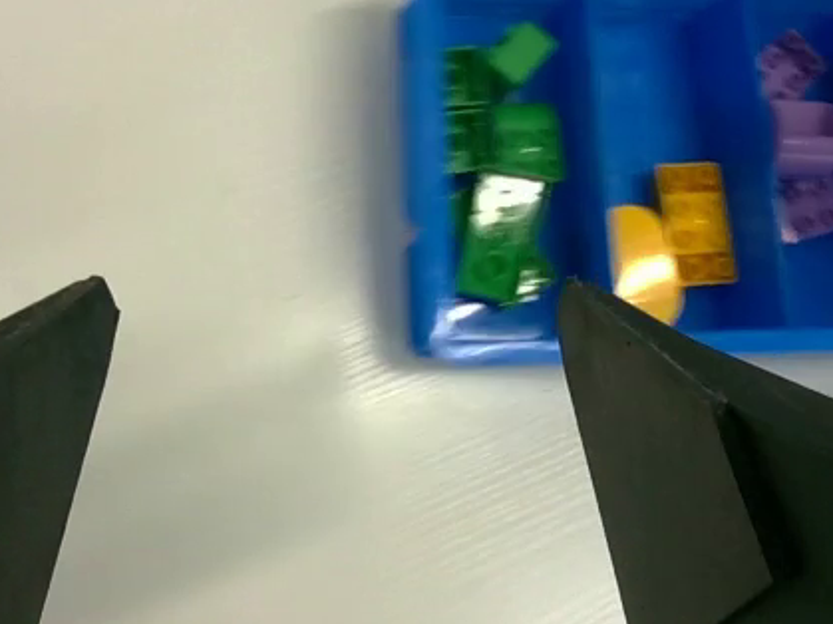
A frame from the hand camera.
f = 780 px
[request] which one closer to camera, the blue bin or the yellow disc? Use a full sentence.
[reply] Comparing the blue bin and the yellow disc, the smaller distance from the camera belongs to the yellow disc.
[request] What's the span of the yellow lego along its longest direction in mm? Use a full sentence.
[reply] The overall length of the yellow lego works out to 62 mm.
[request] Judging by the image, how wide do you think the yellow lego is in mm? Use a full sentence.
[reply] The span of the yellow lego from edge to edge is 32 mm.
